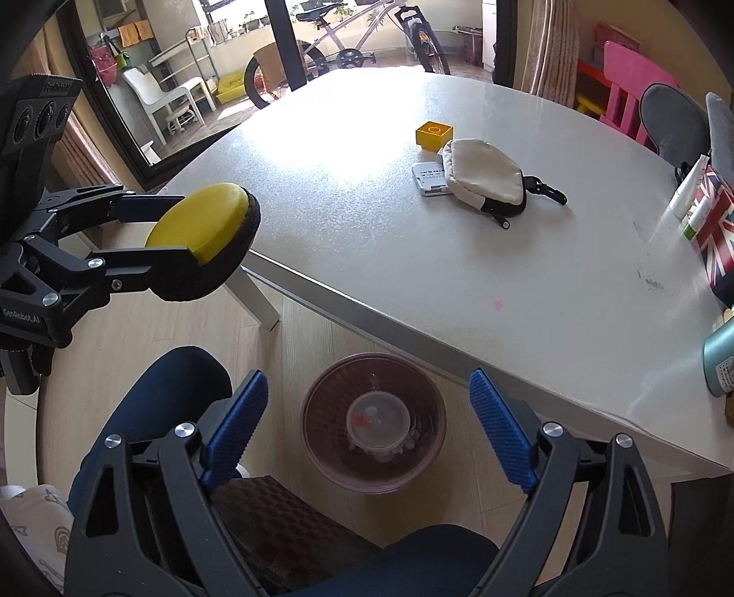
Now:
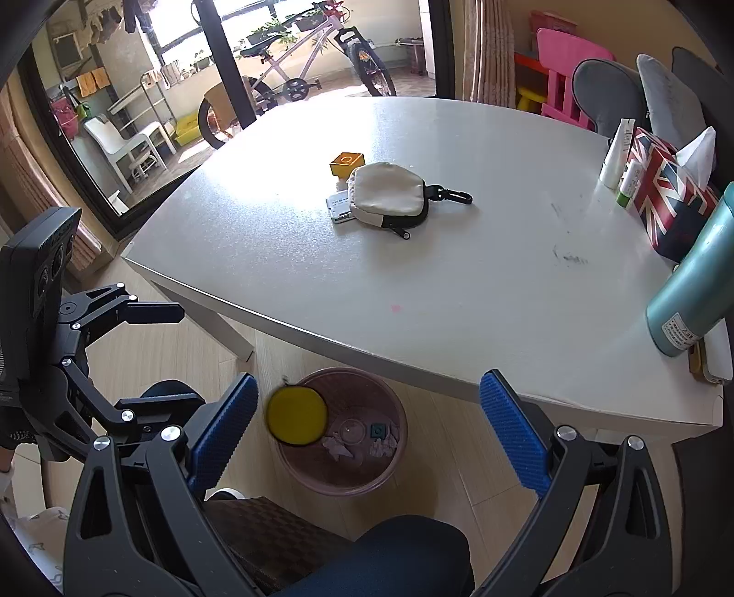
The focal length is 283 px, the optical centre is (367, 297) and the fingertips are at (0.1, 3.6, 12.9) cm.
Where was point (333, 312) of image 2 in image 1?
[427, 298]
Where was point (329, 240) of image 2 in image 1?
[418, 214]
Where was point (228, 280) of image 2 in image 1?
[288, 242]
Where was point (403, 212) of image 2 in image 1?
[505, 198]
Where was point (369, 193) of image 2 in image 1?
[468, 170]
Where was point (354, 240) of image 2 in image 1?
[448, 218]
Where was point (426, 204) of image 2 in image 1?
[524, 195]
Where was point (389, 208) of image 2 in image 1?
[491, 190]
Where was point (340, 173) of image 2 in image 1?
[426, 143]
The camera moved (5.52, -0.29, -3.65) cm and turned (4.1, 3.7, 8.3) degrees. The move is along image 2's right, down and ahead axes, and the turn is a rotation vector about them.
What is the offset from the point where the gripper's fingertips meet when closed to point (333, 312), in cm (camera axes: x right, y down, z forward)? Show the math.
In image 1: (427, 298)
Lens distortion: small
Corrected for the turn = (427, 298) rotated by (-4.1, -3.7, -8.3) degrees = (409, 311)
Disparity in x = 409 - 333 = 76 px
Pixels from centre = 409 - 367 = 42 px
Depth = (focal length * move right - pixels from centre * move ahead) / disparity = (283 * 5.52 - 42 * (-3.65)) / 76 = (1562.16 - (-153.3)) / 76 = 1715.46 / 76 = 22.6 cm
Right of the camera = (x - centre x) * depth / focal length = (333 - 367) * 22.6 / 283 = -2.7 cm
Down from the camera = (y - centre y) * depth / focal length = (312 - 297) * 22.6 / 283 = 1.2 cm
From the fingertips = (right, down, depth) - fingertips = (-2.7, 1.2, 22.6) - (0.1, 3.6, 12.9) = (-2.8, -2.4, 9.7) cm
Between the fingers? no
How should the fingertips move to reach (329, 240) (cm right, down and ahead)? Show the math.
In image 1: (418, 214)
Lens distortion: small
Corrected for the turn = (418, 214) rotated by (-4.1, -3.7, -8.3) degrees = (388, 231)
Disparity in x = 388 - 329 = 59 px
Pixels from centre = 388 - 367 = 21 px
Depth = (focal length * move right - pixels from centre * move ahead) / disparity = (283 * 5.52 - 21 * (-3.65)) / 59 = (1562.16 - (-76.65)) / 59 = 1638.81 / 59 = 27.8 cm
Right of the camera = (x - centre x) * depth / focal length = (329 - 367) * 27.8 / 283 = -3.7 cm
Down from the camera = (y - centre y) * depth / focal length = (240 - 297) * 27.8 / 283 = -5.6 cm
From the fingertips = (right, down, depth) - fingertips = (-3.7, -5.6, 27.8) - (0.1, 3.6, 12.9) = (-3.8, -9.2, 14.9) cm
Between the fingers? no
